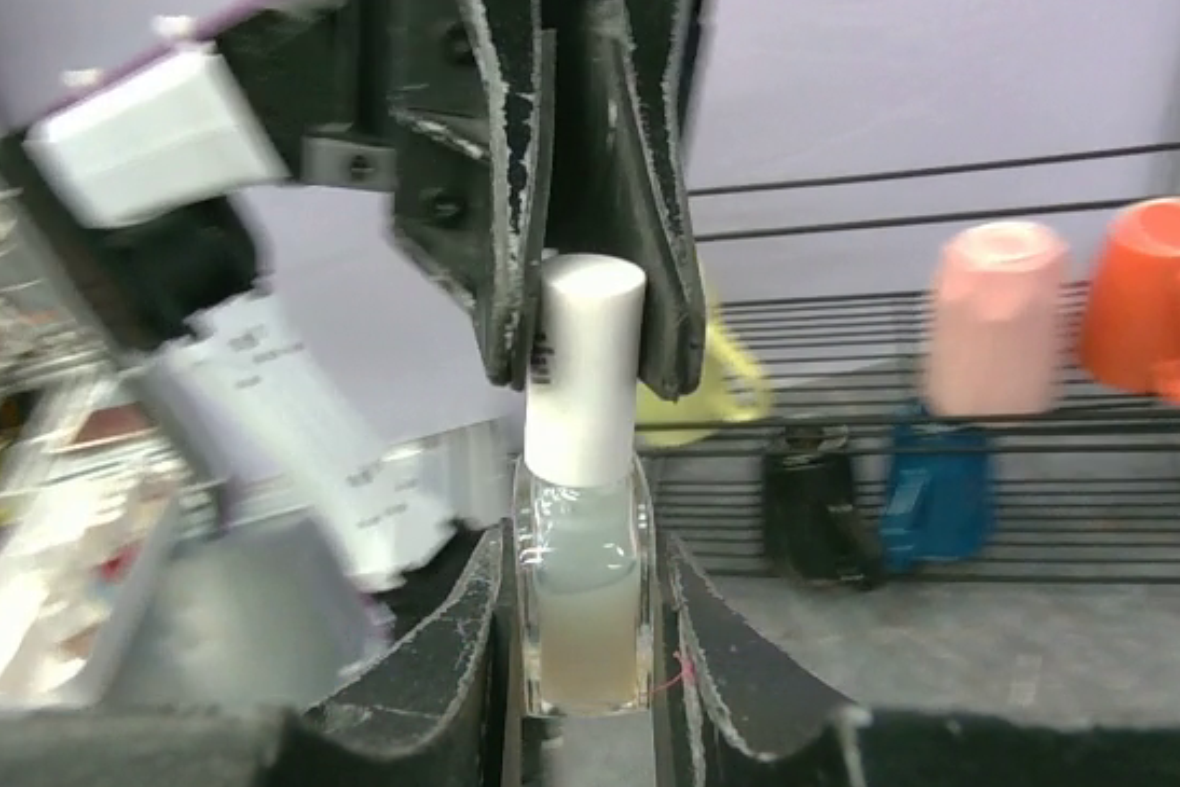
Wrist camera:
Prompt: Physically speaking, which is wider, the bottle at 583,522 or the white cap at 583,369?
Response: The bottle

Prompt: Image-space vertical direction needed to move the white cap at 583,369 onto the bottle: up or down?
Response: Down

